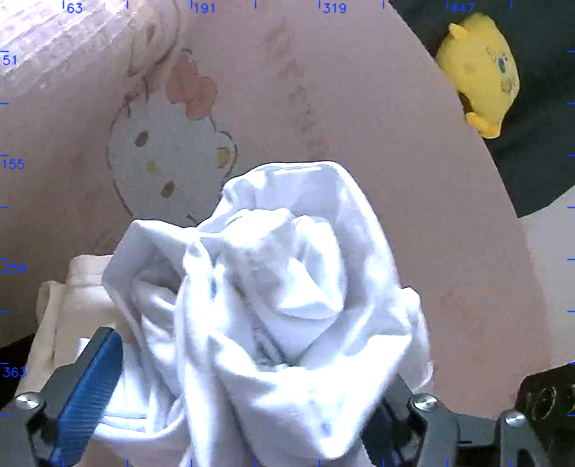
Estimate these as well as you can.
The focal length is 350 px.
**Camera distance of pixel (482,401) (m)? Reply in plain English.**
Depth: 0.677 m.

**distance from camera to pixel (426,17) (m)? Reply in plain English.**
Close to 0.416 m.

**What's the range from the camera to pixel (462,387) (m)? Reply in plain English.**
Roughly 0.644 m from the viewpoint.

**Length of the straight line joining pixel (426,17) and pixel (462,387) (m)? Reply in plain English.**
My estimate is 0.714 m.

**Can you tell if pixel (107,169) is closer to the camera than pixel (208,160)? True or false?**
True

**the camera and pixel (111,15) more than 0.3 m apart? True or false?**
False

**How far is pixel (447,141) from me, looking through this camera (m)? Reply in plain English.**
It's 0.453 m away.

